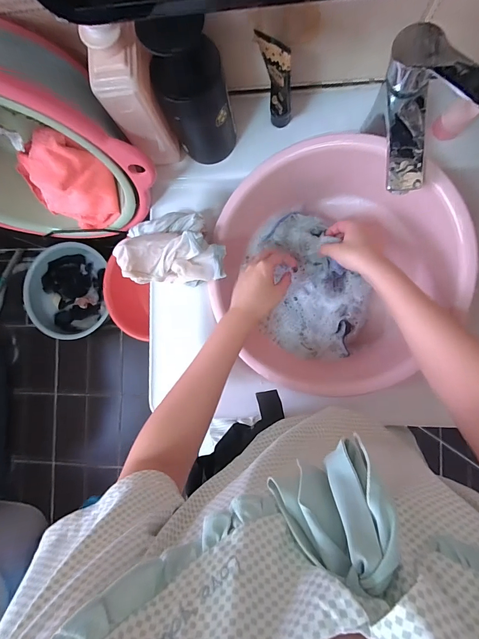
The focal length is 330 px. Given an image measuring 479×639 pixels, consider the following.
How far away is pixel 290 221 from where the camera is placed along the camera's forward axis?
1.796ft

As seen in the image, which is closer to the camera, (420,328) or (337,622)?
(337,622)

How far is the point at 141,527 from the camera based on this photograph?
0.770 feet

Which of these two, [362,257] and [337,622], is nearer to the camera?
[337,622]

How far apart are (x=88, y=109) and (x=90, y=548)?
43.8 centimetres

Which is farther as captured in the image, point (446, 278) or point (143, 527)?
point (446, 278)

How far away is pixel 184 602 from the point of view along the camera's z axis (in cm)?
17.7

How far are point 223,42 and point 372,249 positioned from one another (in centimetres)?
31.6

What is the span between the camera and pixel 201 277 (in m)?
0.487

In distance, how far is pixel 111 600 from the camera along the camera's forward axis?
0.560 ft

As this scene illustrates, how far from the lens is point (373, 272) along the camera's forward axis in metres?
0.417

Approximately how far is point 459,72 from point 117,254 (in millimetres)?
441

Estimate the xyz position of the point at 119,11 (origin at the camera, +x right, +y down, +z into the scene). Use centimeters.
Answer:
(-9.7, -24.8, 26.2)

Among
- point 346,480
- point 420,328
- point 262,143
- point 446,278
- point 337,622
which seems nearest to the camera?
point 337,622

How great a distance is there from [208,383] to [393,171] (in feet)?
1.071

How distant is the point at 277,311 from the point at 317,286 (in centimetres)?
7.9

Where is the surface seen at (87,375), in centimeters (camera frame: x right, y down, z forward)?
(-69.6, 25.9, 149.5)

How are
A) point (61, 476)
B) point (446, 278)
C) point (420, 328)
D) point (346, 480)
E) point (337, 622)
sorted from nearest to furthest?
1. point (337, 622)
2. point (346, 480)
3. point (420, 328)
4. point (446, 278)
5. point (61, 476)

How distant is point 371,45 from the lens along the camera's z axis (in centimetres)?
40.5

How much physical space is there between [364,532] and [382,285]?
0.298 meters

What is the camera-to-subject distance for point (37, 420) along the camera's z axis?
1.594 meters

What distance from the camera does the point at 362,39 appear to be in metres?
0.403

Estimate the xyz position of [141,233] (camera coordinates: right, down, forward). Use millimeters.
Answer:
(-149, -131, 495)
